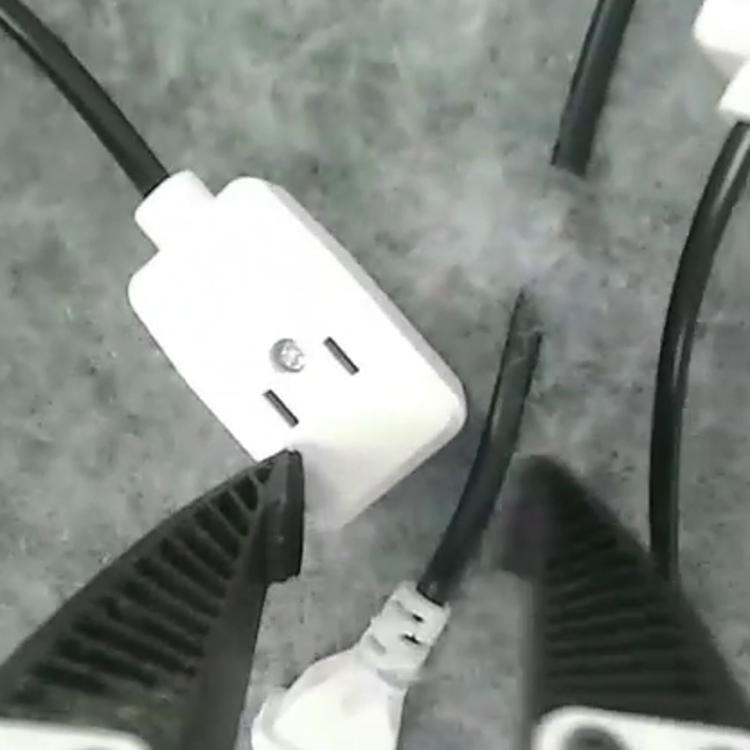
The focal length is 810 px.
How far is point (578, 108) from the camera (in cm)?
12.8
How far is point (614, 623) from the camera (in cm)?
9.4
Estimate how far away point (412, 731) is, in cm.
14.3
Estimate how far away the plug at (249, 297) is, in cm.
12.4
